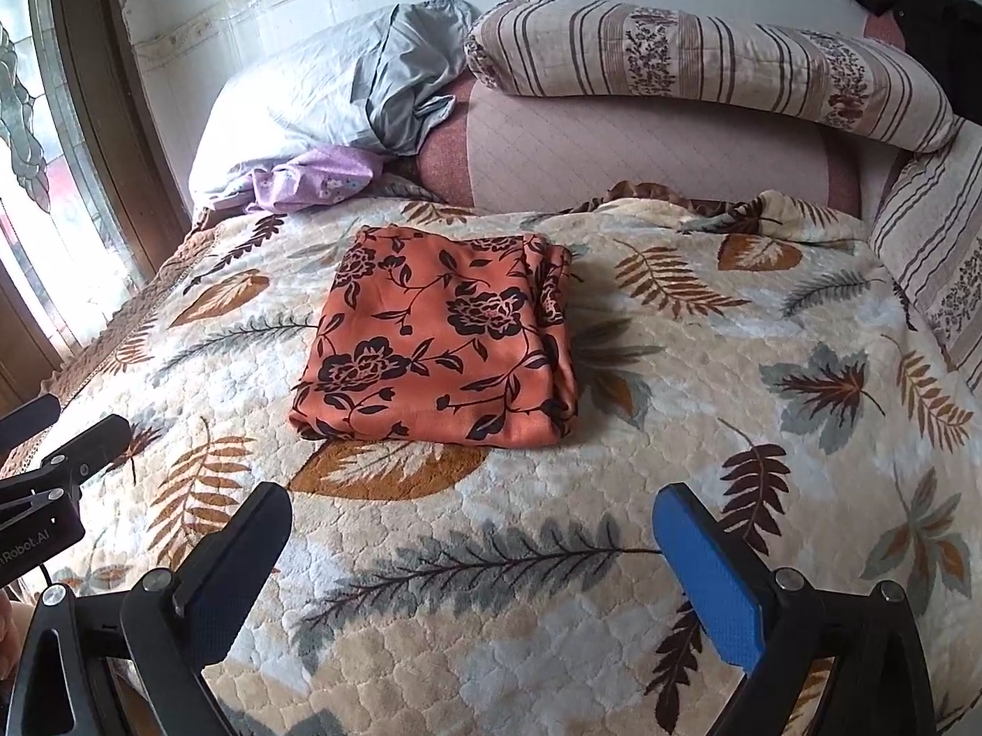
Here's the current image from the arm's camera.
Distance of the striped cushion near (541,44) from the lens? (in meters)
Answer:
0.458 meters, roughly.
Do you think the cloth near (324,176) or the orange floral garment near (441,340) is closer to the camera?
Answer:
The nearer one is the orange floral garment.
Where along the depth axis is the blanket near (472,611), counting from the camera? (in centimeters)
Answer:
It's 23.5 centimeters away.
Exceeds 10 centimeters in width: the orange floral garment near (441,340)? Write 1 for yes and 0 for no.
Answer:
1
